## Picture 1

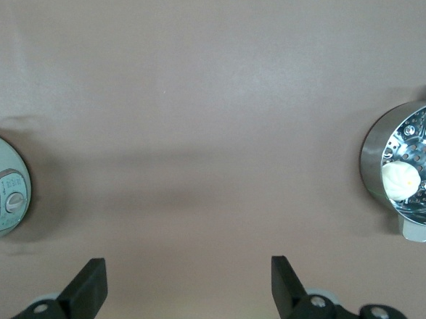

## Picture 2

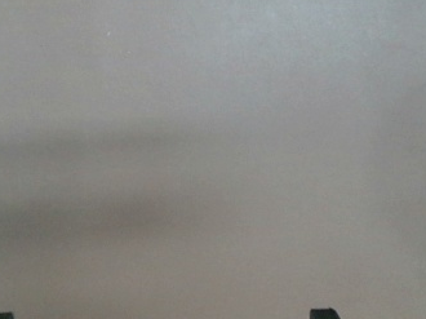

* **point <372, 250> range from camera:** 24 inches
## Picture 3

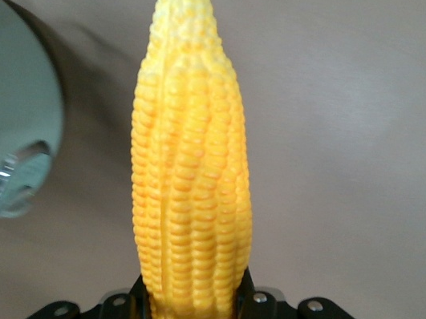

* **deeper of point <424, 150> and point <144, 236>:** Point <424, 150>
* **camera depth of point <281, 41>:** 12 inches
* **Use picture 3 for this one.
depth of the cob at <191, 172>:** 4 inches
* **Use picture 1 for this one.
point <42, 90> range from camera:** 23 inches
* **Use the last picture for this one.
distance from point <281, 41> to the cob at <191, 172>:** 10 inches
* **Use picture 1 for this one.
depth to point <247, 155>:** 23 inches
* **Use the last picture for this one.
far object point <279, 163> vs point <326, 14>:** Point <279, 163>
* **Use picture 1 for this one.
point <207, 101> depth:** 23 inches
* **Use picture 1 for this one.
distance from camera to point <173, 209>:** 24 inches
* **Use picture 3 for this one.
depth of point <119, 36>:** 13 inches
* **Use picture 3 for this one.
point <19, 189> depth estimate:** 11 inches
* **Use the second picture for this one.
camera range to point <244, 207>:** 24 inches
